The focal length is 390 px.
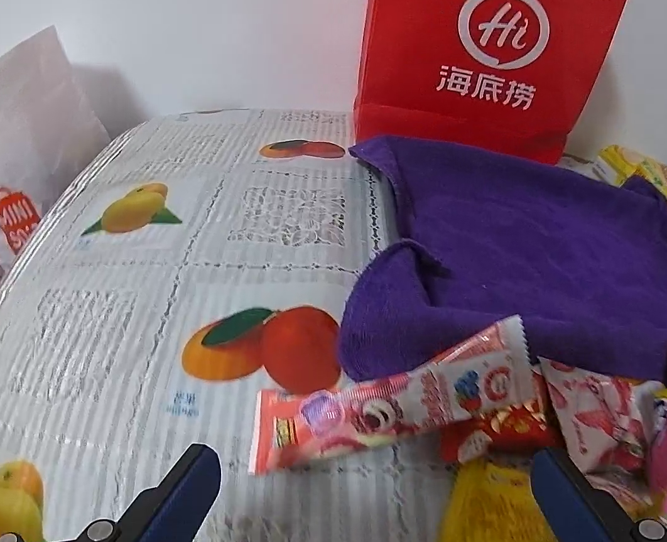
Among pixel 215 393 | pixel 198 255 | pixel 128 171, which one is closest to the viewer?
pixel 215 393

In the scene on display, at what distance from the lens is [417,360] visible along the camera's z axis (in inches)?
6.64

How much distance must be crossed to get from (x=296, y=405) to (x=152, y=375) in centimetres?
8.1

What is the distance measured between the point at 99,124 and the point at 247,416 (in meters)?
0.432

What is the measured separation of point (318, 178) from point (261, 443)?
22.8 cm

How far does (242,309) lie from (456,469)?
136 millimetres

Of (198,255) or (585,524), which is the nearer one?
(585,524)

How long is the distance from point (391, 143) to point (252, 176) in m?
0.118

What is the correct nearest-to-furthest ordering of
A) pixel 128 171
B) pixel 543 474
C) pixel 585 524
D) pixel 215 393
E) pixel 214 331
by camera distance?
pixel 585 524 < pixel 543 474 < pixel 215 393 < pixel 214 331 < pixel 128 171

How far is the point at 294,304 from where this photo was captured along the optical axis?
0.691ft

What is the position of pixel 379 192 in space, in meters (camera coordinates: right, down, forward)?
(0.036, -0.064, 0.306)

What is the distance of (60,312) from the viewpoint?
200mm

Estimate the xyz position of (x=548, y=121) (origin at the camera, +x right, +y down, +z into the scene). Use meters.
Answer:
(0.209, -0.162, 0.328)

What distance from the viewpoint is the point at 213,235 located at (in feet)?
0.836

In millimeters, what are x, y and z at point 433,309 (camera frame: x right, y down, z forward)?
(43, 17, 165)

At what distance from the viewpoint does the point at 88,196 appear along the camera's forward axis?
0.299 meters

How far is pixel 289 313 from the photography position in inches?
8.12

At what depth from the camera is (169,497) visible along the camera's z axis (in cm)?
7.6

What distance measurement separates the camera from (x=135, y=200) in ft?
0.948

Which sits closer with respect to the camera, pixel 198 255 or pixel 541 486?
pixel 541 486

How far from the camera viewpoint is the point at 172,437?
0.150 metres

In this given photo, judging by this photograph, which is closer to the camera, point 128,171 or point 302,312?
point 302,312

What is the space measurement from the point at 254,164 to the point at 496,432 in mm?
291
